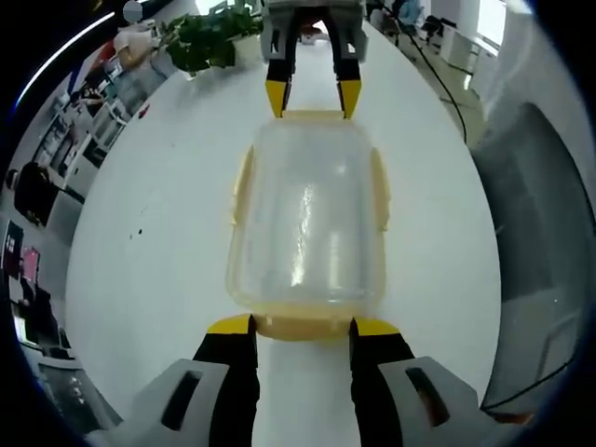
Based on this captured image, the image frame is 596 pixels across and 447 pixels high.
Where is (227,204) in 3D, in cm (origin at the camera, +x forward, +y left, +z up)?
(26.3, 10.6, 2.9)

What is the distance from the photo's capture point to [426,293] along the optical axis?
181 millimetres

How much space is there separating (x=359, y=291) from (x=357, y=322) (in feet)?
0.291

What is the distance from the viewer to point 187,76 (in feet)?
1.829

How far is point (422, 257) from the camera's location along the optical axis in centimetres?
19.7

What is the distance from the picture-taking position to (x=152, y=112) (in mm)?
505

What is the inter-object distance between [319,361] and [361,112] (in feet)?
1.236

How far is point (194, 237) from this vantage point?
0.825ft

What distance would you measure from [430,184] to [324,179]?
0.151m

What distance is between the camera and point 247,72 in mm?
444

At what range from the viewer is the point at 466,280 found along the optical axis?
175 millimetres

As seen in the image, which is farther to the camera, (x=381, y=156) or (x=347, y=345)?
(x=381, y=156)

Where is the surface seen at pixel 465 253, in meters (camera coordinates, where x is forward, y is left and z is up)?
(0.187, -0.206, -0.037)

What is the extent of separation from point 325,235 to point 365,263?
1.97 inches

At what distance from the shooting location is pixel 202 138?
0.338 meters

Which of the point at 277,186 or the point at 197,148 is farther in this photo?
the point at 197,148

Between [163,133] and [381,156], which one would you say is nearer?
[381,156]

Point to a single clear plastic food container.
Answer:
[307,223]
